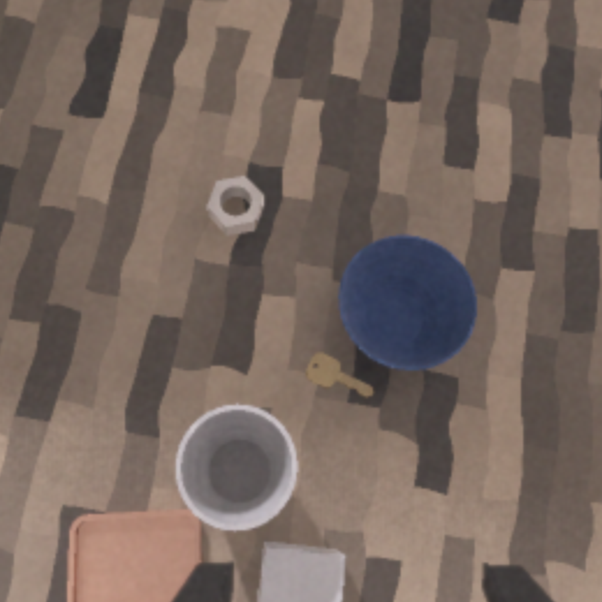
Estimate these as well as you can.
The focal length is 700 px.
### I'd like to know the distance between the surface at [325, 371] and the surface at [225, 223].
13 cm.

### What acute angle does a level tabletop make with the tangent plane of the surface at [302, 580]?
0 deg.

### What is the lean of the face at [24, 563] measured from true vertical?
90 deg.

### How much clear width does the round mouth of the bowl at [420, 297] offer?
9 cm.

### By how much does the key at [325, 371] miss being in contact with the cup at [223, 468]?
6 cm.

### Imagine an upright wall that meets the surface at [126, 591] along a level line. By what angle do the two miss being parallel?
90 deg.

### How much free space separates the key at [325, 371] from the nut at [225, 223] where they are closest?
11 cm.

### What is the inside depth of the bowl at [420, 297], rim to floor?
5 cm.

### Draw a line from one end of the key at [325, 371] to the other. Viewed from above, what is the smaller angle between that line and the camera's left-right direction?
25 deg.

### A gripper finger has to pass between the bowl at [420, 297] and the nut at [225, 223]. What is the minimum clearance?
8 cm.

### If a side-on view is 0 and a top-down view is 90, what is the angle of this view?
75 deg.

